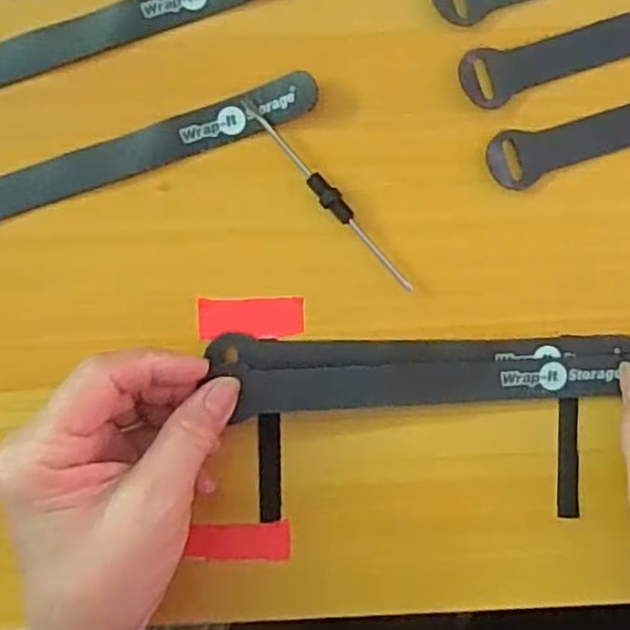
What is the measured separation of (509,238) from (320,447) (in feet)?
0.434

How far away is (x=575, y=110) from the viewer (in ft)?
0.980

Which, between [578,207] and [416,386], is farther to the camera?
[416,386]

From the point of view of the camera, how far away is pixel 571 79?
29.8cm

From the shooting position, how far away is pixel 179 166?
0.337 meters

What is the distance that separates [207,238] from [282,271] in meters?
0.038

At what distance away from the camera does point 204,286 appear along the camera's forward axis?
341 millimetres

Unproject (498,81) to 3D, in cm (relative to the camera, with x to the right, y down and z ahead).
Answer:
(8.4, -10.7, 30.1)

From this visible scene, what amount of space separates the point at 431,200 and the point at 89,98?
0.547 feet

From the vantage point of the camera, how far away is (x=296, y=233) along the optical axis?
32.7cm

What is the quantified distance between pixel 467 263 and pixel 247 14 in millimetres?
154

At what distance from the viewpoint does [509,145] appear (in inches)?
11.97

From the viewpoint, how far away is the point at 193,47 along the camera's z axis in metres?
0.332

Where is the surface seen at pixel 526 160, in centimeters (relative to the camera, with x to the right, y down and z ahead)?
(9.8, -7.2, 30.5)

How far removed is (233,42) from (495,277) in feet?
0.535

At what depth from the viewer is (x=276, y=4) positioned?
1.051 ft

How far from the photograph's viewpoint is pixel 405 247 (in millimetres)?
317

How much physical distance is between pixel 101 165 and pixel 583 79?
0.228 m

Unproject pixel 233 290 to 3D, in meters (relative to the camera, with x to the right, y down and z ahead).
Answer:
(-0.035, -0.013, 0.338)

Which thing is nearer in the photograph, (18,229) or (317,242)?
(317,242)

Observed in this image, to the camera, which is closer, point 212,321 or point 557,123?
point 557,123
